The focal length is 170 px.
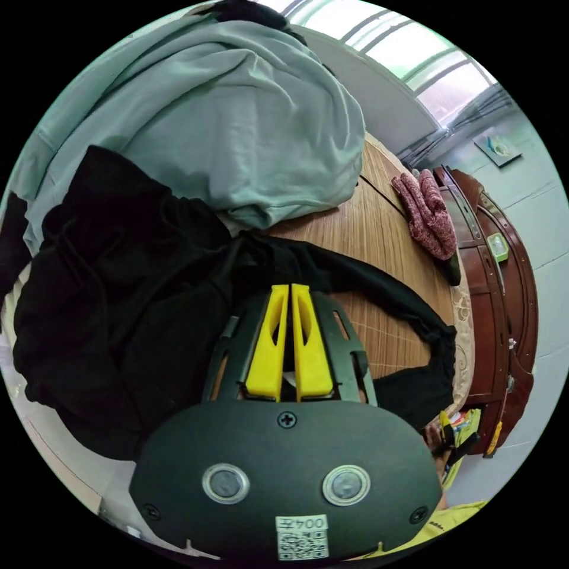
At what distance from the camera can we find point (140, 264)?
0.392 ft

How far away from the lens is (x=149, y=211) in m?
0.12

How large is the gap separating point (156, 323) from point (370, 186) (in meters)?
0.67

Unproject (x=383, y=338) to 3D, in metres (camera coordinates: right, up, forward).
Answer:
(0.210, -0.104, 0.315)

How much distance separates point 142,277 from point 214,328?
0.294ft

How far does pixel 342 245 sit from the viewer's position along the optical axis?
33.2cm

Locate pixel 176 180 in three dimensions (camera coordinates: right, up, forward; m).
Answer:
(-0.138, 0.138, 0.158)

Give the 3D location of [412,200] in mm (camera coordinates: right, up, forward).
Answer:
(514, 362, 507)

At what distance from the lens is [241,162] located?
175 mm

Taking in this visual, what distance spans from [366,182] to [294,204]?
426 mm

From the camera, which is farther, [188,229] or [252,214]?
[252,214]

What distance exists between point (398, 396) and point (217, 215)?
0.49 meters

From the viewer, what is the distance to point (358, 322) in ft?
0.96

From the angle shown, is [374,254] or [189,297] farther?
[374,254]

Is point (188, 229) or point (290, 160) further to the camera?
point (290, 160)

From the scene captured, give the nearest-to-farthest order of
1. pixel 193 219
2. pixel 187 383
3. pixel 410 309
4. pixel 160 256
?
1. pixel 187 383
2. pixel 160 256
3. pixel 193 219
4. pixel 410 309

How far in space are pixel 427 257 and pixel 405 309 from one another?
1.467 feet

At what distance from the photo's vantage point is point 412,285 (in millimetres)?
436

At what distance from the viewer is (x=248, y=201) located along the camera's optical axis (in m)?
0.19

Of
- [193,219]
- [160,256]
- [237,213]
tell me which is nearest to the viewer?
[160,256]

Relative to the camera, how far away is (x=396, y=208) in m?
0.53

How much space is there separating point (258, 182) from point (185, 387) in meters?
0.25

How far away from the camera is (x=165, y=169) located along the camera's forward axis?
139 millimetres
